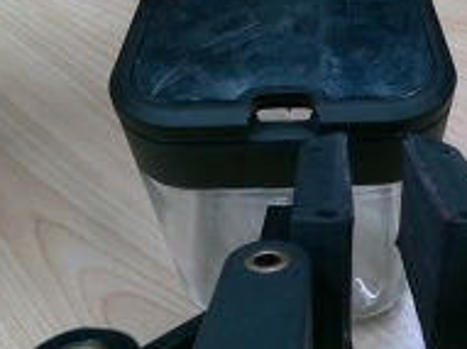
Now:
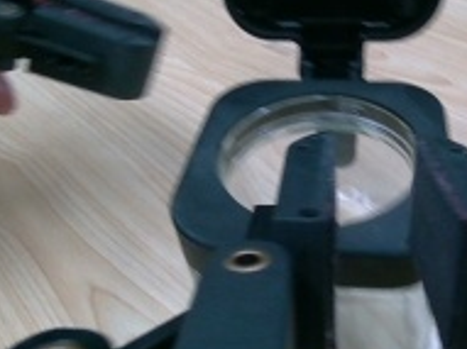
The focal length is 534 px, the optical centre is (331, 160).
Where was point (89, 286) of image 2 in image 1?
[34, 218]
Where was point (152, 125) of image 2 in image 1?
[98, 45]
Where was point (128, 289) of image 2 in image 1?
[78, 219]
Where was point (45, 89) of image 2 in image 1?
out of view
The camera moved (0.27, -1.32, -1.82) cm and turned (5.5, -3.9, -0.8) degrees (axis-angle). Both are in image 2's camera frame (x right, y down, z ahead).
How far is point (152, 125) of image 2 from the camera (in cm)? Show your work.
Same point in image 1: (98, 45)
Lens distortion: small
Without the rotation = (98, 45) rotated by (-5.5, 3.9, 0.8) degrees = (145, 97)
Shift in y = 97 - 125 = -28 px
Pixels from centre = 97 - 160 = -63 px
Depth = (focal length × move down - pixels from centre × move ahead) / shift = (534 × (-1.32) - (-63) × (-1.82)) / (-28) = (-704.88 - 114.66) / (-28) = -819.54 / (-28) = 29.3 cm
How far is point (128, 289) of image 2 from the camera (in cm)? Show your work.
Same point in image 1: (78, 219)
Lens distortion: small
Without the rotation = (78, 219) rotated by (-5.5, 3.9, 0.8) degrees = (117, 266)
Shift in y = 266 - 289 = -23 px
Pixels from centre = 266 - 160 = 106 px
Depth = (focal length × move down - pixels from centre × move ahead) / shift = (534 × (-1.32) - 106 × (-1.82)) / (-23) = (-704.88 - (-192.92)) / (-23) = -511.96 / (-23) = 22.3 cm
